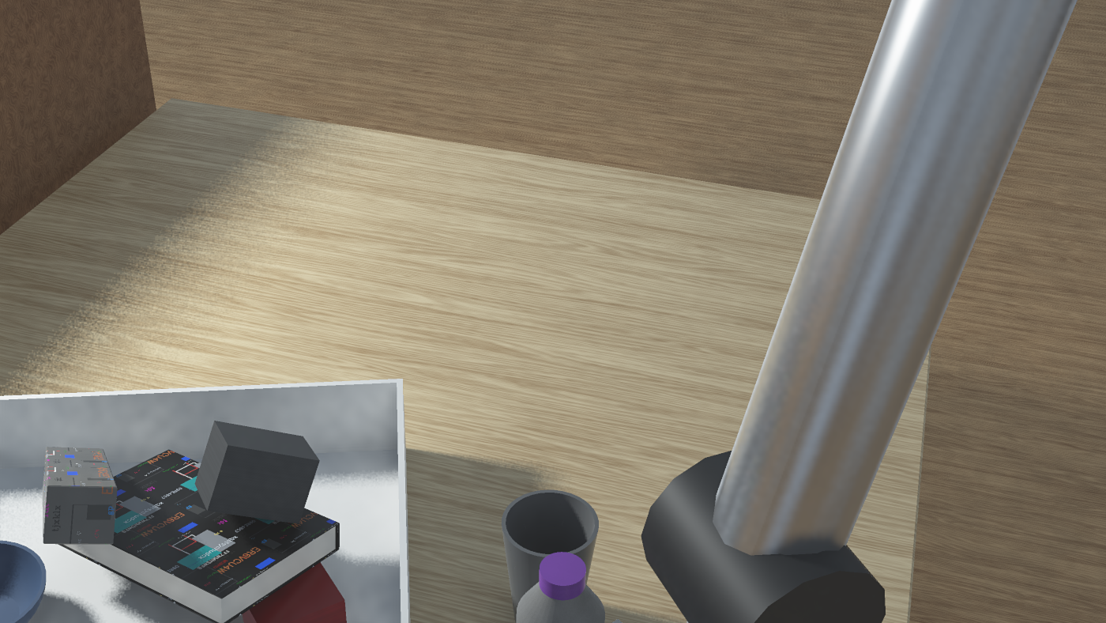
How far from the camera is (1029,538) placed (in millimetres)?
1967

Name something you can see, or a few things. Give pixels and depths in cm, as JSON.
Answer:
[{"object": "block", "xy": [256, 473], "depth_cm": 95.5}, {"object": "book", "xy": [203, 543], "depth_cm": 94.9}]

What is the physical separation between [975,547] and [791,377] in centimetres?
139.6

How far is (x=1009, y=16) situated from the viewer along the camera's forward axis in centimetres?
57.4

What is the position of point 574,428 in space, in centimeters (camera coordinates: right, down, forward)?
(1.9, 10.4, 117.3)

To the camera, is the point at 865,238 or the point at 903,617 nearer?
the point at 865,238

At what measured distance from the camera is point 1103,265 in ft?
8.598

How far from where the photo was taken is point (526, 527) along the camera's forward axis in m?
0.968

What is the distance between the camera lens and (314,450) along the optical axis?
112.9 cm

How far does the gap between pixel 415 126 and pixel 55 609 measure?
217.2cm

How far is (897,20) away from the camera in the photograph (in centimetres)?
60.6

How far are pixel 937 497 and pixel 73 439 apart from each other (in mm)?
1378

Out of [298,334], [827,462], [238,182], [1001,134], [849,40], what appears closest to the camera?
[1001,134]

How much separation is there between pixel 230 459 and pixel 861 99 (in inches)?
20.91

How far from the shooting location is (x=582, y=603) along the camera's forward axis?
84.8cm

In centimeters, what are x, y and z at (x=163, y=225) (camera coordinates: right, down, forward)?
(-42.6, -9.4, 144.5)

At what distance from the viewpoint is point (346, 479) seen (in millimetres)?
1105

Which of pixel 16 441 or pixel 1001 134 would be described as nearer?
pixel 1001 134
